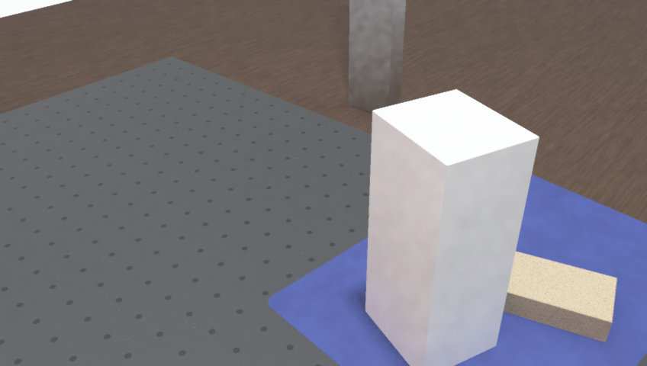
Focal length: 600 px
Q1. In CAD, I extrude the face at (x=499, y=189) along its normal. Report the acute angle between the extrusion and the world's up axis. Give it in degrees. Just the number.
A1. 90

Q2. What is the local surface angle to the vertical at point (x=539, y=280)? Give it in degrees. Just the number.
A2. 90

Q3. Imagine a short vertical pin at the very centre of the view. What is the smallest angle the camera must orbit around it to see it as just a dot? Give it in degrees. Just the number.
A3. 57

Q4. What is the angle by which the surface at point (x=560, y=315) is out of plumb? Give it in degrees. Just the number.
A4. 0

